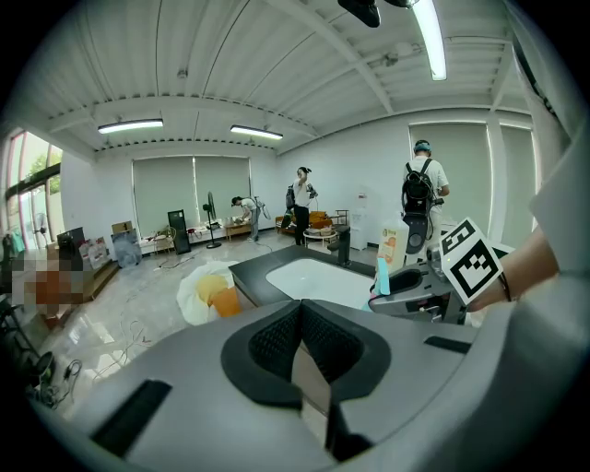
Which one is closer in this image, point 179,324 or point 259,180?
point 179,324

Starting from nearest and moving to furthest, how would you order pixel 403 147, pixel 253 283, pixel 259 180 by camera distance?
pixel 253 283
pixel 403 147
pixel 259 180

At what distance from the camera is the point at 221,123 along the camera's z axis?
7.780 feet

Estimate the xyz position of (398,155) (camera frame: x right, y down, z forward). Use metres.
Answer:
(1.986, -1.551, 2.144)

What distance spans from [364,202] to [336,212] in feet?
2.912

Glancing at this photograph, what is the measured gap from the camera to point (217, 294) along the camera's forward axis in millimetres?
1095

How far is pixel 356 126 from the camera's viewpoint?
8.336ft

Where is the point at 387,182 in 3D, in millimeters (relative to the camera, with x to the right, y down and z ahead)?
(1837, -1048, 2439)

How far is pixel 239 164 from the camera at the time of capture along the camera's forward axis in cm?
393.1

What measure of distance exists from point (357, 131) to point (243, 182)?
351.8cm

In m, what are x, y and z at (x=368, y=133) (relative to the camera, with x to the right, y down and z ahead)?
(1.533, -2.187, 2.412)

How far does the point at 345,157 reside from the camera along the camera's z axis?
293.8cm

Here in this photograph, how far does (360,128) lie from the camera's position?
8.159 ft

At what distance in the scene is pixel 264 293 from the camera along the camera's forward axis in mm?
497

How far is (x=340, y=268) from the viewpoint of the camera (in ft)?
2.112

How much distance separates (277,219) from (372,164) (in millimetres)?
3085

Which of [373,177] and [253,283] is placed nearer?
[253,283]

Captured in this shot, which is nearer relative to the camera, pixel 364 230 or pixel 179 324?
pixel 179 324

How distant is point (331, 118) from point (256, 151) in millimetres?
2606

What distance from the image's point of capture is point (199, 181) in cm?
327.4

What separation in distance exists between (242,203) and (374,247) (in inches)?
132.50

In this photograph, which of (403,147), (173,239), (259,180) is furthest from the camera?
(259,180)

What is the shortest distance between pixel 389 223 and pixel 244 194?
4.484m
